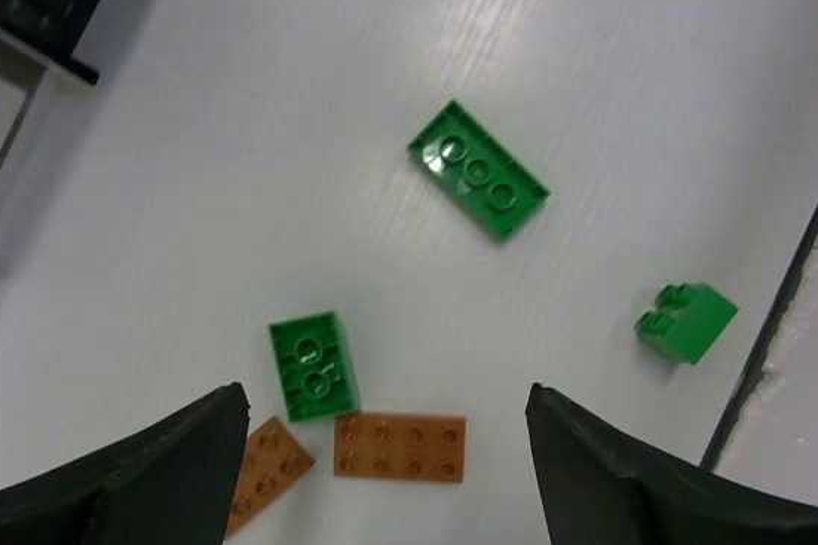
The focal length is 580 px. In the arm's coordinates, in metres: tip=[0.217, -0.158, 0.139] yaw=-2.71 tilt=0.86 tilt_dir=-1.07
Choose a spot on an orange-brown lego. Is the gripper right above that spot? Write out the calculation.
Orange-brown lego: pixel (403, 446)
Where the gripper would land: (419, 362)
Error right in the image ~ -0.007 m
Error up in the image ~ -0.040 m
Image right, in the arm's axes = (cos(yaw), sin(yaw)) = (cos(-2.71), sin(-2.71)) = (-0.908, -0.418)
Image up, in the arm's axes = (-sin(yaw), cos(yaw)) = (0.418, -0.908)
Move = error right * image right + error up * image up = -0.007 * (-0.908, -0.418) + (-0.040) * (0.418, -0.908) = (-0.010, 0.039) m
New position = tip + move = (0.217, -0.158) + (-0.010, 0.039) = (0.207, -0.119) m
Length of the move = sqrt((-0.010)**2 + 0.039**2) = 0.040 m
Lined up (within 0.02 m)? 0.040 >= 0.02, so no
